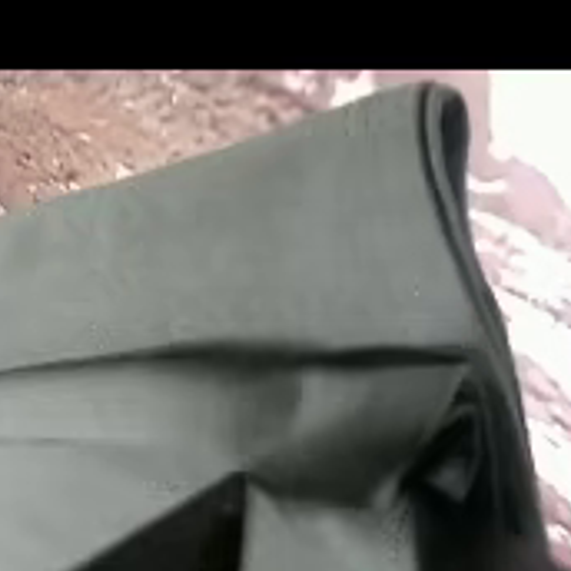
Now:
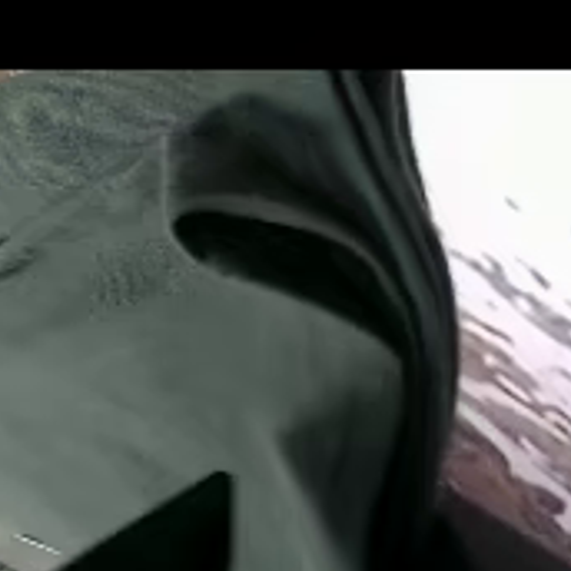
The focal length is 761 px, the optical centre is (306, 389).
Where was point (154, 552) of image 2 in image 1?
on the gripper
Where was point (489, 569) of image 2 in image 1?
on the gripper
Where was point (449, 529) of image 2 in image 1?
on the gripper
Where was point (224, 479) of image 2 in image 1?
on the gripper
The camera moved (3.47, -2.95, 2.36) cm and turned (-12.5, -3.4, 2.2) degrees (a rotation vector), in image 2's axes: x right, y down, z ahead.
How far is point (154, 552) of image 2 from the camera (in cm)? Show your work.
Same point in image 1: it moves with the camera, so can't triangulate
Depth: about 12.1 cm
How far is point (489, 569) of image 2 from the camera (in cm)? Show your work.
Same point in image 1: it moves with the camera, so can't triangulate
Depth: about 12.1 cm
